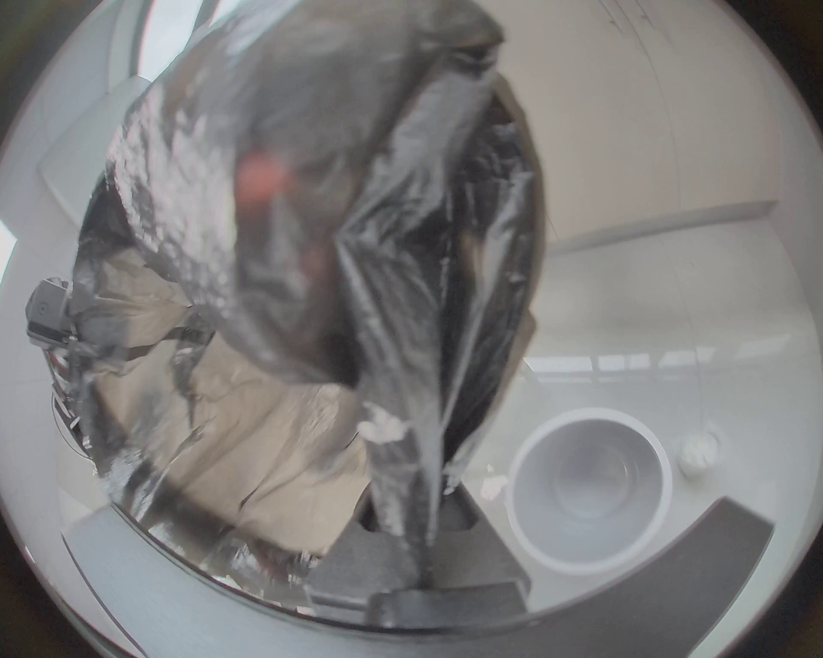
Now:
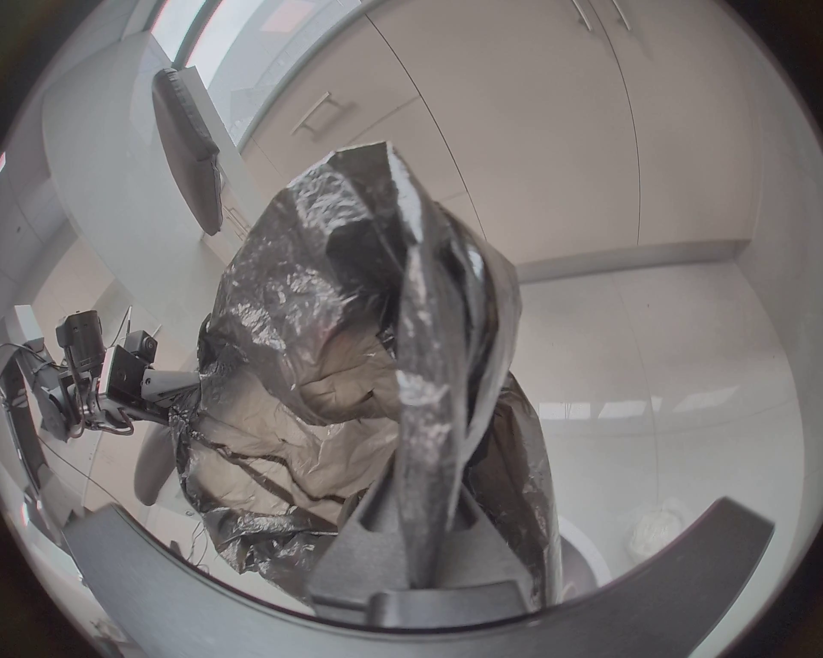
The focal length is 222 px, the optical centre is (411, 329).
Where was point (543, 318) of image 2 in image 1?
[601, 281]
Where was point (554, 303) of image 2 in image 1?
[609, 266]
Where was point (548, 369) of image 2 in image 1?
[610, 327]
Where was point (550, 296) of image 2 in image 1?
[606, 260]
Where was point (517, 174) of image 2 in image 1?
[570, 161]
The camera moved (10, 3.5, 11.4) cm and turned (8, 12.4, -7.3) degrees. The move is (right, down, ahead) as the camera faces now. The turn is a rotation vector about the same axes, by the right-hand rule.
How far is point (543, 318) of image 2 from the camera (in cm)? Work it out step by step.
Match in image 1: (601, 281)
Lens distortion: too large to triangulate
Estimated depth ≈ 53.2 cm
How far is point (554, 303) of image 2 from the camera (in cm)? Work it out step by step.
Match in image 1: (609, 266)
Lens distortion: too large to triangulate
Estimated depth ≈ 54.2 cm
